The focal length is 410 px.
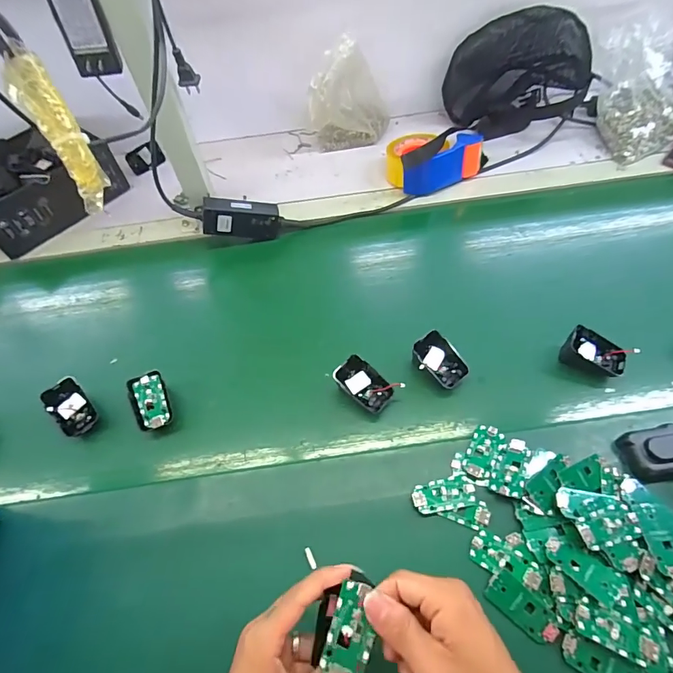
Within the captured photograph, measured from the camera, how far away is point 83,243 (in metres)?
0.703

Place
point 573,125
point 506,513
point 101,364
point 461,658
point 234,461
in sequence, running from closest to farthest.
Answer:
point 461,658 < point 506,513 < point 234,461 < point 101,364 < point 573,125

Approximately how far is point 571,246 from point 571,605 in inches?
19.02

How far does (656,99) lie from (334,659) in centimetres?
93.9

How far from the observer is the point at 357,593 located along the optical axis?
0.293 m

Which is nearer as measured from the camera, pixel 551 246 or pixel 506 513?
pixel 506 513

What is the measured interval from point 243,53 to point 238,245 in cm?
41.6

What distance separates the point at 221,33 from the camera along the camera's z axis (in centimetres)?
77.7

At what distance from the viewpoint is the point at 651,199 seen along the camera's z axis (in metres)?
0.700

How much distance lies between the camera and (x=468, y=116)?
812 mm

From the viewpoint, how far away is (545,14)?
67.5 centimetres

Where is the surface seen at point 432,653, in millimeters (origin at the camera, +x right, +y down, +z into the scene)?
(61, 201, 261)

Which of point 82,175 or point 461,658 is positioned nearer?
point 82,175

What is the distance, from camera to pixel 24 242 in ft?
2.235

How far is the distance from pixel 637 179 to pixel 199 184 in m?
0.738

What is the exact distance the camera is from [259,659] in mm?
282

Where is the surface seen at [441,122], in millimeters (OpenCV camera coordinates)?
(211, -430, 831)

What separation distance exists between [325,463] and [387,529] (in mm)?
97

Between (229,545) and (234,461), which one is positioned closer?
(229,545)

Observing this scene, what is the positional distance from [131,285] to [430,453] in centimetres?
50.0

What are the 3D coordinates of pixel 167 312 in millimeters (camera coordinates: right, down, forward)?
(-267, -38, 653)

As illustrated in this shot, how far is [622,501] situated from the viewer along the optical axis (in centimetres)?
41.3

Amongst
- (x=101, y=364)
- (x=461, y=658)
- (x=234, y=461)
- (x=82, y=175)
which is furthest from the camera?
(x=101, y=364)
